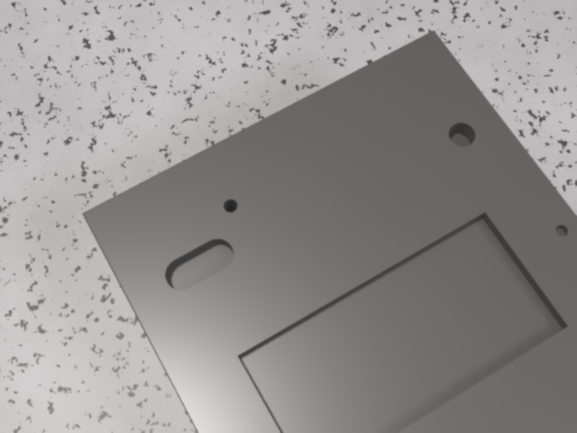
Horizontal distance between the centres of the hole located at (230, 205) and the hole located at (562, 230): 11.8 centimetres
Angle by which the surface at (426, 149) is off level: 0 deg
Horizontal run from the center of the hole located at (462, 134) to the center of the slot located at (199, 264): 10.8 centimetres
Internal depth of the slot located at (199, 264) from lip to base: 0.7 centimetres
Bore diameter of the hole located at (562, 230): 0.4 centimetres
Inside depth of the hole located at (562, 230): 0.3 centimetres
